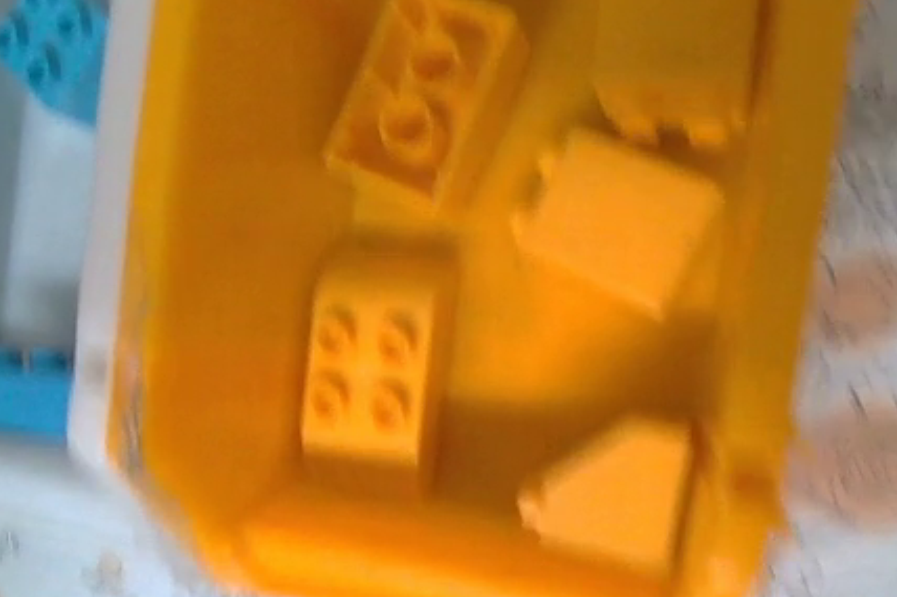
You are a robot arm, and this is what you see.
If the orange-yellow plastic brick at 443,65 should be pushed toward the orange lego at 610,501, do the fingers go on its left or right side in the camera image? left
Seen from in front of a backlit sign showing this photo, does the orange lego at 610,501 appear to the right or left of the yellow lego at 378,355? right
